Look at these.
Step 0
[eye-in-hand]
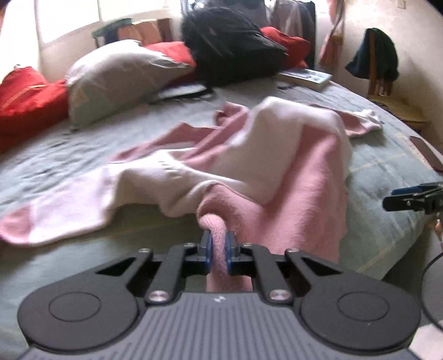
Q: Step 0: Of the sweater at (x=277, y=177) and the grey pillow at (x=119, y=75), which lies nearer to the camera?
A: The sweater.
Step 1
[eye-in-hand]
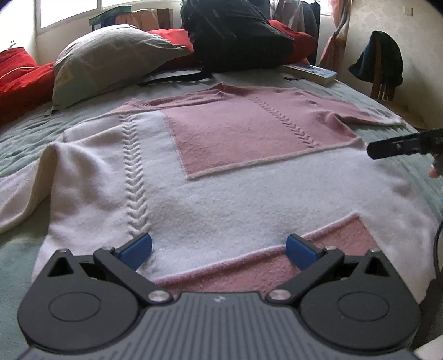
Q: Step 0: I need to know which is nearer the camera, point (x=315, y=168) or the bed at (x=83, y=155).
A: Point (x=315, y=168).
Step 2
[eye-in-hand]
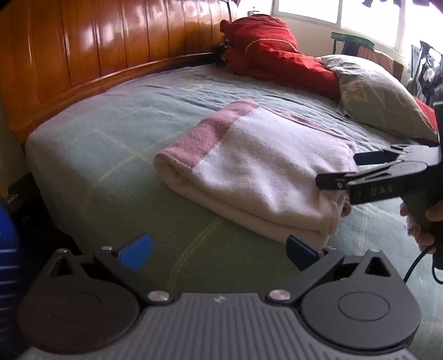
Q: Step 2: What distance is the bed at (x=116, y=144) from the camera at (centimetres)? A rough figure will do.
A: 31 centimeters.
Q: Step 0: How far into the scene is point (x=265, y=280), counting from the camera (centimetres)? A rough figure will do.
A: 7 centimeters.
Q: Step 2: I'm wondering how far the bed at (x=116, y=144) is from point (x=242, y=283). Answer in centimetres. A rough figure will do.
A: 29 centimeters.
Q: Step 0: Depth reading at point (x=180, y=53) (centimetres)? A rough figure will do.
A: 80 centimeters.
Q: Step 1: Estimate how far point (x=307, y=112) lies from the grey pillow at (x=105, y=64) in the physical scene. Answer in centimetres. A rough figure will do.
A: 55 centimeters.
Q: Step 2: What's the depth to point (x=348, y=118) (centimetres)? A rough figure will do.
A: 54 centimeters.
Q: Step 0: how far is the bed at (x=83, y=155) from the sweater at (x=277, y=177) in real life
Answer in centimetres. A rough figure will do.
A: 43 centimeters.
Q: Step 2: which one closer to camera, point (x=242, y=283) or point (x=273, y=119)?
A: Point (x=242, y=283).
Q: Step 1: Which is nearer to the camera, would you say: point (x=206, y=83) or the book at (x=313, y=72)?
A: Point (x=206, y=83).
